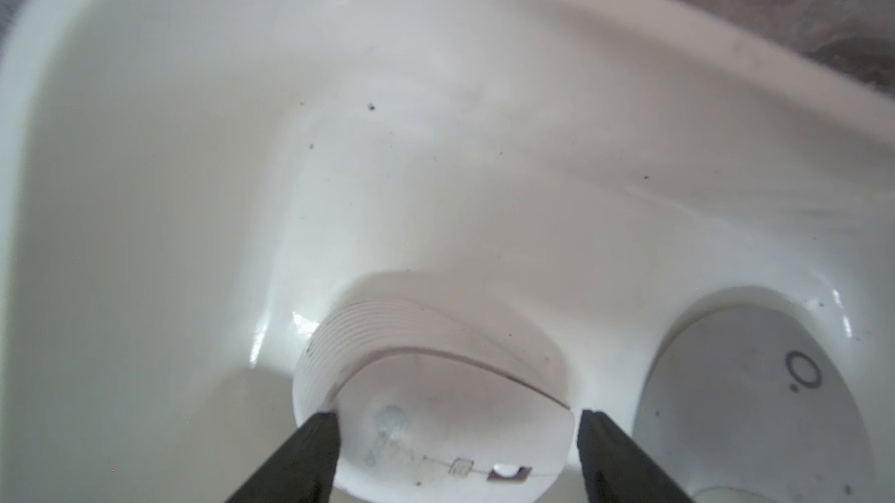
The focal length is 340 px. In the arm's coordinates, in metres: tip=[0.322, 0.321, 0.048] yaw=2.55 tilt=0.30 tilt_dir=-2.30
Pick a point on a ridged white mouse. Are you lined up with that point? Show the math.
Ridged white mouse: at (443, 372)
Where the gripper would land: (463, 419)
Gap right in the image ≈ -0.006 m
Gap up in the image ≈ 0.011 m
Image right, in the arm's axes = (cos(yaw), sin(yaw)) = (cos(2.55), sin(2.55)) = (-0.830, 0.558)
Image up, in the arm's axes = (-sin(yaw), cos(yaw)) = (-0.558, -0.830)
Move = gap right · image right + gap up · image up = -0.006 · (-0.830, 0.558) + 0.011 · (-0.558, -0.830) = (-0.001, -0.012) m
Goal = tip + move = (0.322, 0.321) + (-0.001, -0.012) = (0.321, 0.309) m
Length of the move = √((-0.001)² + (-0.012)²) = 0.012 m
Lined up (within 0.02 m)? 0.012 < 0.02, so yes
